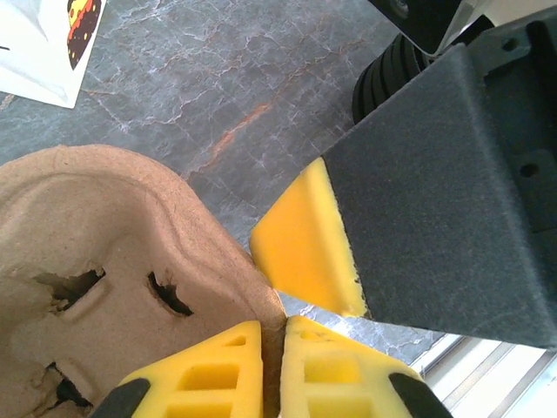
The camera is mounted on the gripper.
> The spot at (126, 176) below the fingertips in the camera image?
No.
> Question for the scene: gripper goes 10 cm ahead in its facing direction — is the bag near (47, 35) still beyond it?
no
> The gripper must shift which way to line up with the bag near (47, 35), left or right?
Left!
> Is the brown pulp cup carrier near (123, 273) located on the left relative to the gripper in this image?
yes
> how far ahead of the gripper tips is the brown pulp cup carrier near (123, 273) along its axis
Approx. 4 cm.
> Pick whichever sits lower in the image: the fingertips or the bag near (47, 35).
The fingertips.
